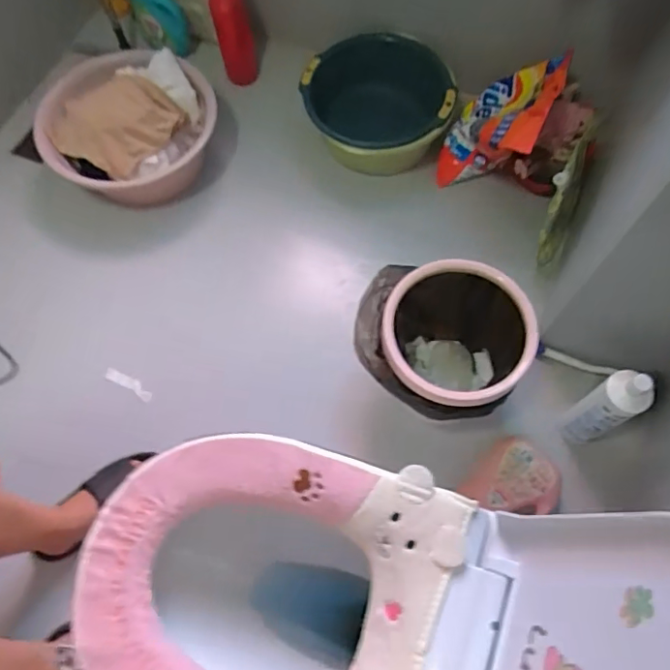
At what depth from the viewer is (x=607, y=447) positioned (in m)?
1.125

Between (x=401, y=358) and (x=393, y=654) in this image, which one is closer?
(x=393, y=654)

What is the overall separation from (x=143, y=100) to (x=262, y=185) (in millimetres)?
340

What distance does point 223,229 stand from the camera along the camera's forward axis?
1.476 metres

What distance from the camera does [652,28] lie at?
1.242m

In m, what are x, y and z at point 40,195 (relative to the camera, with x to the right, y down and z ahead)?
(-0.796, -0.378, 1.515)

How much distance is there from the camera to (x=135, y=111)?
132.7 centimetres

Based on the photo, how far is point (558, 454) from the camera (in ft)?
3.931

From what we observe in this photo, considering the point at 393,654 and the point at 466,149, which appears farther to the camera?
the point at 466,149

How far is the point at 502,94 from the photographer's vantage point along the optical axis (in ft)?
4.177

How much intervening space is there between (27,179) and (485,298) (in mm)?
1298

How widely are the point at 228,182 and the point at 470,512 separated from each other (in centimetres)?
114.0

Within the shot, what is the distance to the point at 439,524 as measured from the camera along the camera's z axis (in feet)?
2.075

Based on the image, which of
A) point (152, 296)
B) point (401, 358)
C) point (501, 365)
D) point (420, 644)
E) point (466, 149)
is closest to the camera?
point (420, 644)

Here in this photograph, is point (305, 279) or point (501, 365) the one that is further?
point (305, 279)

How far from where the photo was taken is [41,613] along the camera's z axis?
991 mm

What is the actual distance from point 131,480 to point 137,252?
3.076 ft

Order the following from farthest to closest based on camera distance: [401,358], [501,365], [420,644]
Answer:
[501,365] > [401,358] > [420,644]

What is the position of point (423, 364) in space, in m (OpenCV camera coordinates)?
(0.184, 0.061, 1.118)

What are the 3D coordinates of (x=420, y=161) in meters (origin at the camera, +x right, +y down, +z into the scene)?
(0.217, -0.438, 1.382)

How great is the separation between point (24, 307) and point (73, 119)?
0.489m

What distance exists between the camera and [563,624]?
0.556 m

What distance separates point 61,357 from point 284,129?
0.808 meters
